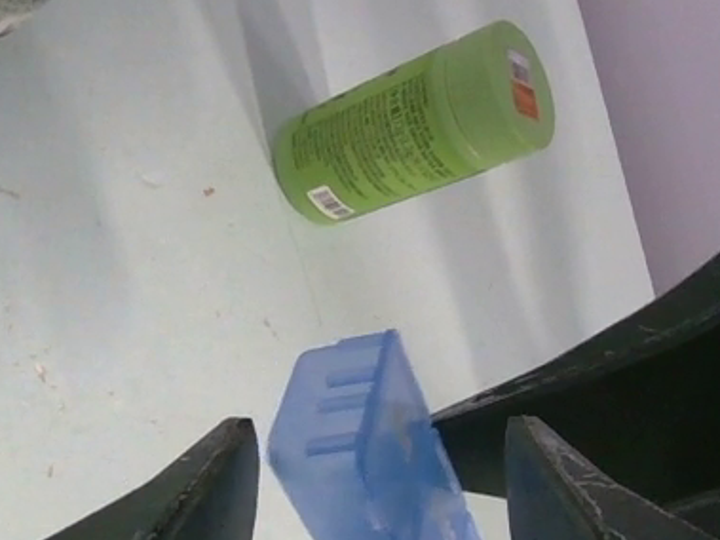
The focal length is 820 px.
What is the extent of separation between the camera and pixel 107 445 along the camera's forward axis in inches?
10.06

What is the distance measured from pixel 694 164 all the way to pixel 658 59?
0.321ft

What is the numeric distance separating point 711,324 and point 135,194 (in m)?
0.198

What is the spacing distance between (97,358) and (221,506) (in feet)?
0.506

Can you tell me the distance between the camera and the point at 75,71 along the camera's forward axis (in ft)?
0.925

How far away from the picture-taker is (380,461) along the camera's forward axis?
148 mm

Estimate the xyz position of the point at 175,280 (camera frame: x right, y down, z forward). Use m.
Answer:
(-0.065, 0.004, 0.293)

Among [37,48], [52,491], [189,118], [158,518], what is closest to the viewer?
[158,518]

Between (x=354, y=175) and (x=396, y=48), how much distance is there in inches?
5.79

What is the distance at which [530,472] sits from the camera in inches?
4.90

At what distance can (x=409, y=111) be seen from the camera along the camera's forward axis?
12.09 inches

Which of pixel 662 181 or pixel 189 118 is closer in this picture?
pixel 189 118

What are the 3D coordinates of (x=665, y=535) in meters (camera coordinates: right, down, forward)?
(0.035, 0.030, 0.089)

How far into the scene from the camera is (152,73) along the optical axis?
1.014 feet

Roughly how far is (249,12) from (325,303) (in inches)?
5.05

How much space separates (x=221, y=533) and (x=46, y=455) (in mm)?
140

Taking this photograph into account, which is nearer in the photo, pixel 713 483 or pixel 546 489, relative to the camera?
pixel 546 489

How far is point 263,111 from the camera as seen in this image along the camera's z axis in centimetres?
35.2

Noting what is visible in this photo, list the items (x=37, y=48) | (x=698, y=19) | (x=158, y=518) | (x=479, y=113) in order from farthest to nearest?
(x=698, y=19), (x=479, y=113), (x=37, y=48), (x=158, y=518)

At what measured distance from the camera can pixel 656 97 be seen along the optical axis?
0.736 meters

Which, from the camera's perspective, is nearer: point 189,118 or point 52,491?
point 52,491

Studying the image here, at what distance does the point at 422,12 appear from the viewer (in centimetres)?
48.2

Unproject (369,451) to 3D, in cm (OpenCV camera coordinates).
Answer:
(0.2, 3.2, 14.4)
